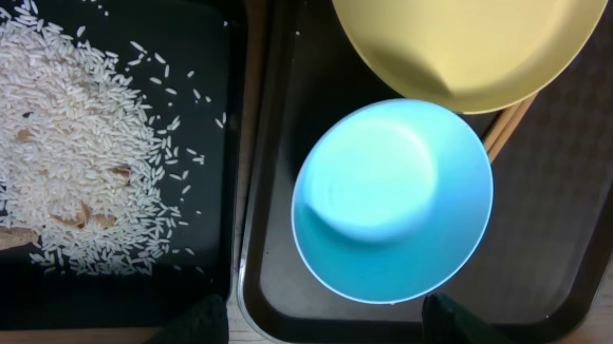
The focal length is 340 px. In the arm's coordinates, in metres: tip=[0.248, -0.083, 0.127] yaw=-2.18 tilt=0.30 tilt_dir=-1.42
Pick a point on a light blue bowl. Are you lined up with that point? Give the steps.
Light blue bowl: at (394, 188)
Going straight down, the gripper lands at: (275, 191)
Error right in the picture ~ 0.082 m
Error up in the picture ~ 0.000 m
Picture right, in the arm's axes = (cos(yaw), sin(yaw)) = (cos(-2.18), sin(-2.18)) = (-0.572, -0.820)
Picture up, in the arm's axes = (-sin(yaw), cos(yaw)) = (0.820, -0.572)
Move = error right * picture right + error up * picture up = 0.082 * (-0.572, -0.820) + 0.000 * (0.820, -0.572) = (-0.047, -0.067) m
Target = tip + move = (0.248, -0.083) + (-0.047, -0.067) = (0.201, -0.150) m
Distance to move = sqrt((-0.047)**2 + (-0.067)**2) = 0.082 m
Lined up (within 0.02 m)? 0.082 >= 0.02, so no
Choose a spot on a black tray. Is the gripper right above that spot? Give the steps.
Black tray: at (570, 165)
Going straight down, the gripper lands at: (275, 191)
Error right in the picture ~ 0.229 m
Error up in the picture ~ 0.011 m
Picture right, in the arm's axes = (cos(yaw), sin(yaw)) = (cos(-2.18), sin(-2.18)) = (-0.572, -0.820)
Picture up, in the arm's axes = (-sin(yaw), cos(yaw)) = (0.820, -0.572)
Move = error right * picture right + error up * picture up = 0.229 * (-0.572, -0.820) + 0.011 * (0.820, -0.572) = (-0.122, -0.194) m
Target = tip + move = (0.248, -0.083) + (-0.122, -0.194) = (0.126, -0.277) m
Distance to move = sqrt((-0.122)**2 + (-0.194)**2) = 0.229 m
Lined up (within 0.02 m)? 0.229 >= 0.02, so no
